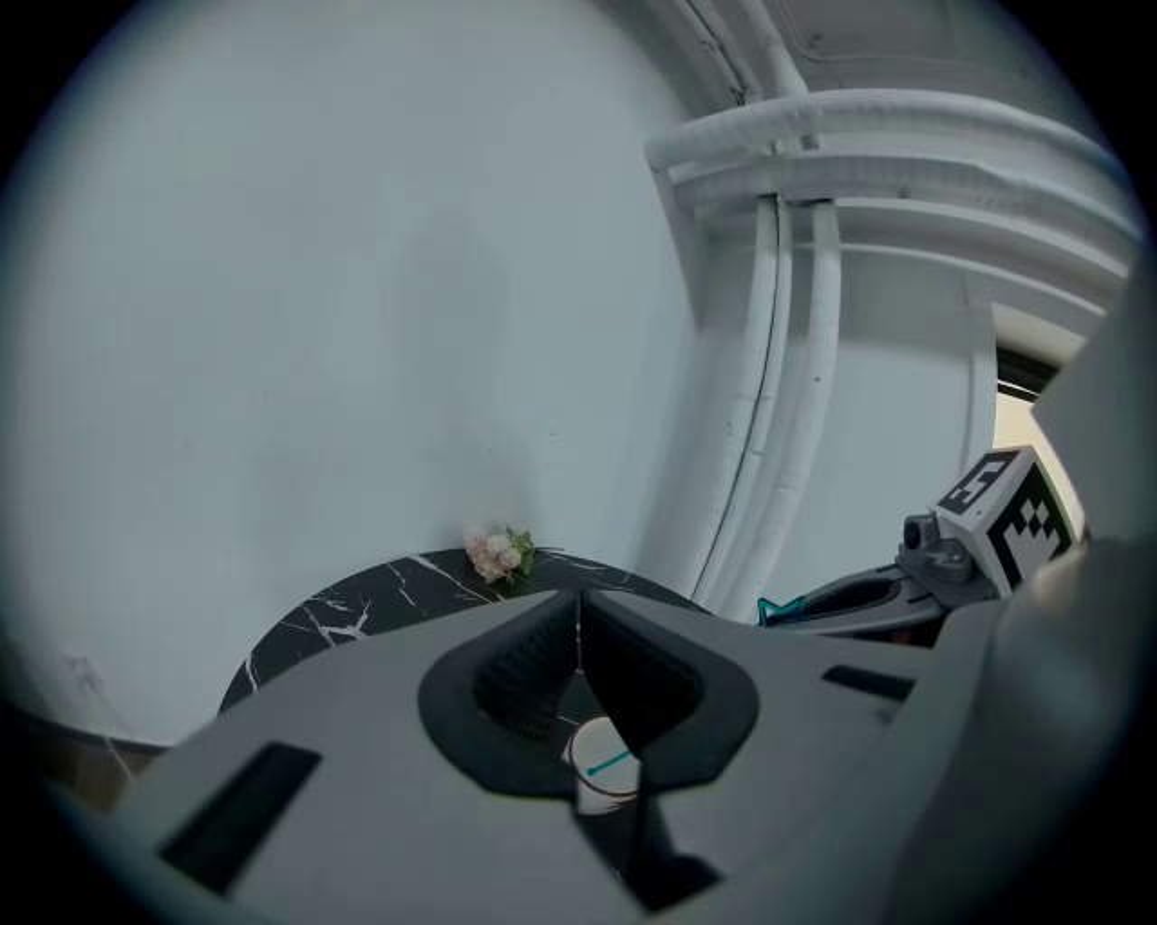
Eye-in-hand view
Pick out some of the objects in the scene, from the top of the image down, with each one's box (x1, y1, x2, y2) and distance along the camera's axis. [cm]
- white pipe: [683, 197, 777, 594], 72.0 cm
- pink flower bouquet: [465, 528, 535, 584], 52.2 cm

